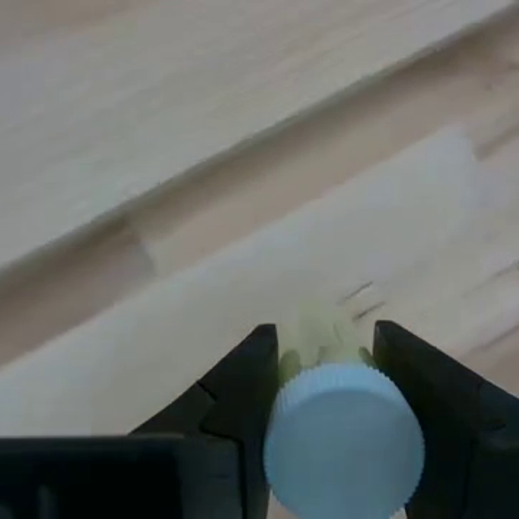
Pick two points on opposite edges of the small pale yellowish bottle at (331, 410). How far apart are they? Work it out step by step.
Actual size ≈ 2.0 cm
Edge pixels: (273, 410), (410, 410)
Apparent size = 410 - 273 = 137 px
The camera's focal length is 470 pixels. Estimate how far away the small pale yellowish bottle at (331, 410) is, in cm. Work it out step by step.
Depth = focal length * actual size / apparent size = 470 * 2.0 / 137 = 6.9 cm
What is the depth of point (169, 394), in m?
0.193
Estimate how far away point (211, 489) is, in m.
0.046
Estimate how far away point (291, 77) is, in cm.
15.4
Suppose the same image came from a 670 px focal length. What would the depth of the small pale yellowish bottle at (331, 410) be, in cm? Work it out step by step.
Depth = focal length * actual size / apparent size = 670 * 2.0 / 137 = 9.8 cm
